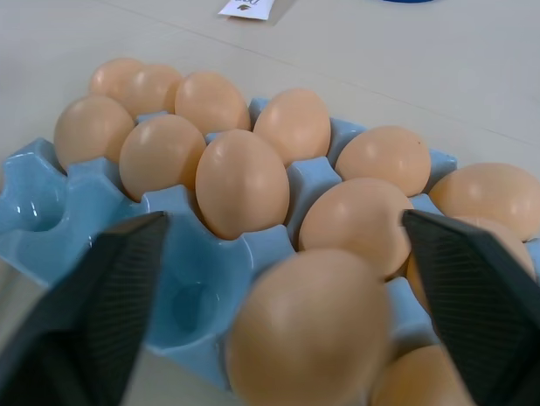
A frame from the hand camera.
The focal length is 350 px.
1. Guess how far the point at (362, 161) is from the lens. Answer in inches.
The point at (362, 161) sits about 5.9 in away.
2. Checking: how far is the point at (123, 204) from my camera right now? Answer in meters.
0.155 m.
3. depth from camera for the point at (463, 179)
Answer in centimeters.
That's 15.1 cm.
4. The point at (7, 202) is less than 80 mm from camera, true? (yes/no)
No
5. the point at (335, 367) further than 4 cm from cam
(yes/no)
Yes
